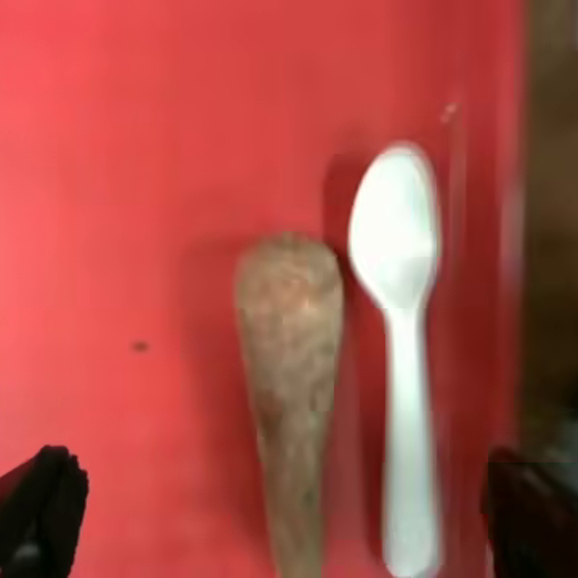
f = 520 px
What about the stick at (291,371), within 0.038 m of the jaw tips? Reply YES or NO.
NO

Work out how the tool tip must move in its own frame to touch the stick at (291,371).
0.003 m right; 0.021 m down; 0.063 m forward

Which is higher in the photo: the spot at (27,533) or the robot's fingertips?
The robot's fingertips

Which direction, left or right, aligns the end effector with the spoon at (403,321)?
Right

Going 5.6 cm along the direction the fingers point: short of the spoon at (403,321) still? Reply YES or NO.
YES

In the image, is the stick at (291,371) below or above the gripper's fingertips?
Above

